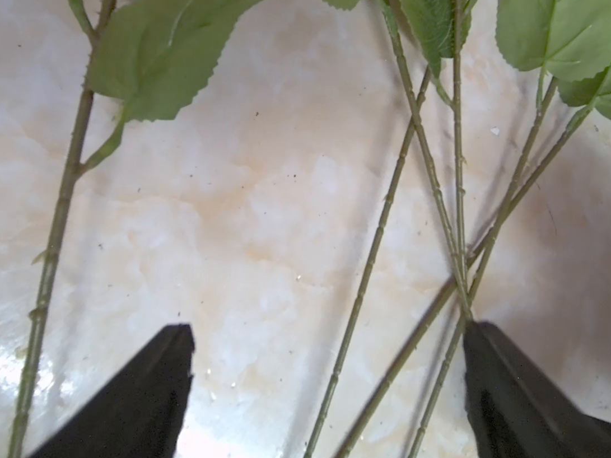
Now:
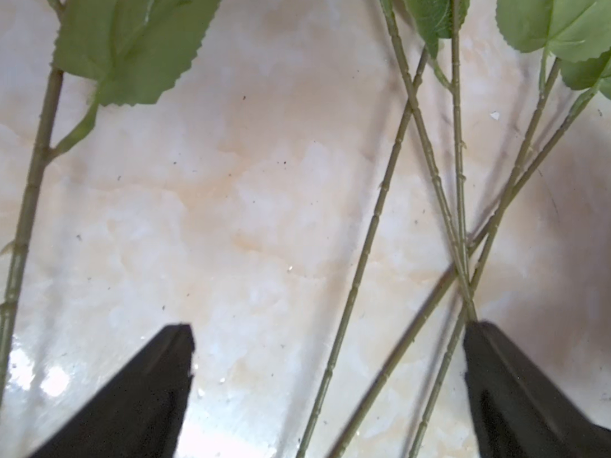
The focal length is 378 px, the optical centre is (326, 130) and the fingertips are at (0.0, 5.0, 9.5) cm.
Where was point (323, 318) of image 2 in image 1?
[330, 325]
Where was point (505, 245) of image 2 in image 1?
[505, 256]
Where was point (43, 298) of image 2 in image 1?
[67, 304]
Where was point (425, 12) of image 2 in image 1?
[429, 35]
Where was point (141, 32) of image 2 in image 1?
[164, 54]
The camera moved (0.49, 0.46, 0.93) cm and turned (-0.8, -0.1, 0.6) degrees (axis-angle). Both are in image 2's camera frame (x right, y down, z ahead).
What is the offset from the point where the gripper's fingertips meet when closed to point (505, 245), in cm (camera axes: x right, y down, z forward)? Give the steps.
Same point in image 1: (505, 256)
Lens distortion: small
Without the rotation = (505, 256) rotated by (0.8, 0.1, -0.6) degrees = (506, 248)
Parallax in y = 248 - 245 = 3 px, too small to triangulate
Depth ≈ 24.0 cm
Right of the camera ≈ 11.4 cm
Down from the camera ≈ 6.8 cm
Offset = (right, down, depth) - fingertips = (11.4, 6.8, 24.0) - (0.0, 5.0, 9.5) = (11.4, 1.8, 14.5) cm
Would the fingertips close on that exact spot? no
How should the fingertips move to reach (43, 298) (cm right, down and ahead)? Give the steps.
Same point in image 1: (67, 304)
Lens distortion: small
Without the rotation = (67, 304) rotated by (0.8, 0.1, -0.6) degrees = (71, 300)
Parallax in x = 71 - 43 = 28 px
Pixels from centre = 71 - 326 = -255 px
Depth = (focal length × move right - pixels from centre × move ahead) / parallax = (378 × 0.49 - (-255) × 0.93) / 28 = (185.22 - (-237.15)) / 28 = 422.37 / 28 = 15.1 cm
Right of the camera ≈ -11.3 cm
Down from the camera ≈ 6.3 cm
Offset = (right, down, depth) - fingertips = (-11.3, 6.3, 15.1) - (0.0, 5.0, 9.5) = (-11.3, 1.3, 5.6) cm
Would the fingertips close on that exact spot? no
